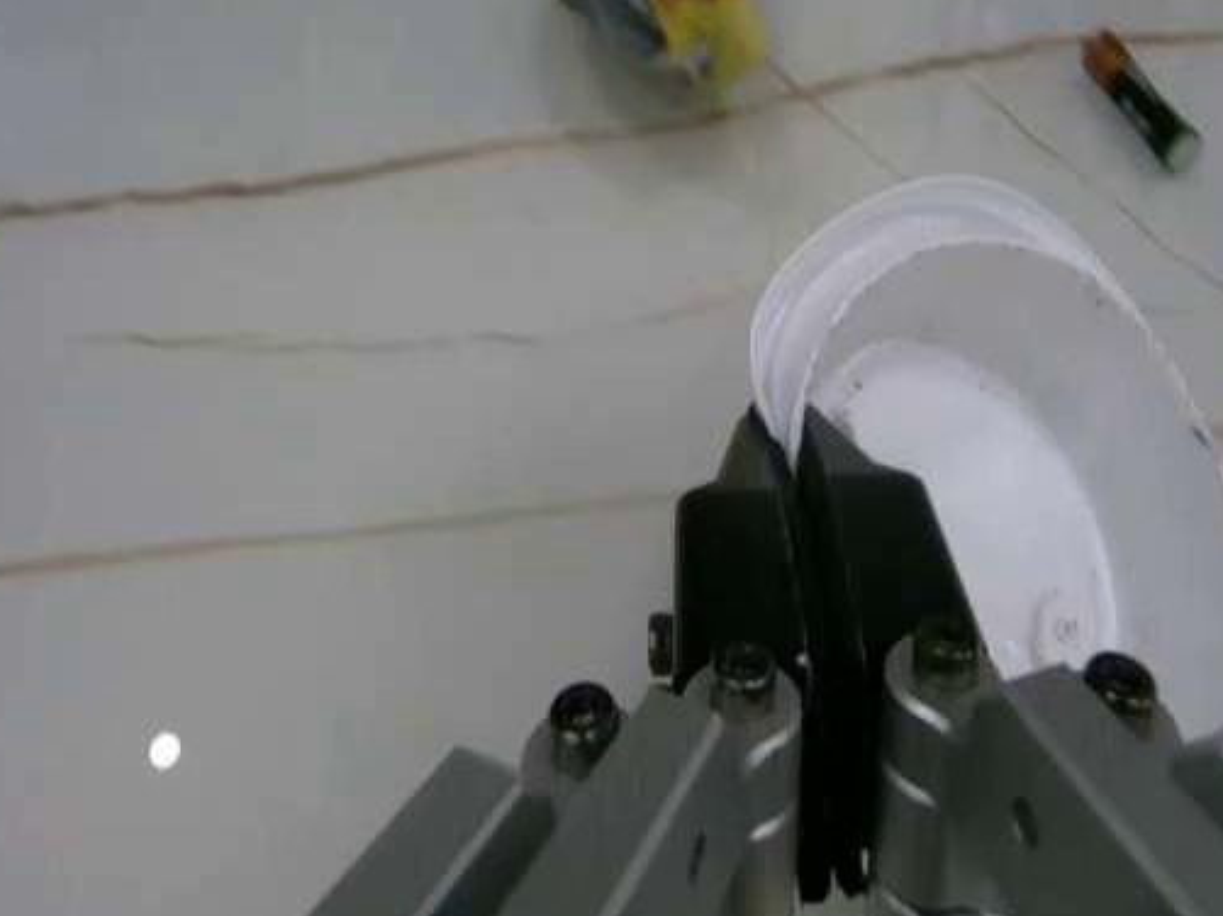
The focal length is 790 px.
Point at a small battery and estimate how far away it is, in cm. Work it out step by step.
Pixel: (1141, 98)
Endpoints: (1088, 38), (1188, 158)
Size in the image = sqrt((1188 - 1088)**2 + (158 - 38)**2) = 156 px
True size ~ 4.5 cm
Depth = focal length * true size / size in the image = 790 * 4.5 / 156 = 22.8 cm
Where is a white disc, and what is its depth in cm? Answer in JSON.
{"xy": [1024, 468], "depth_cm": 15.9}
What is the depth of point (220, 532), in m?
0.166
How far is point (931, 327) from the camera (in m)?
0.161
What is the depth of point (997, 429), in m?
0.161
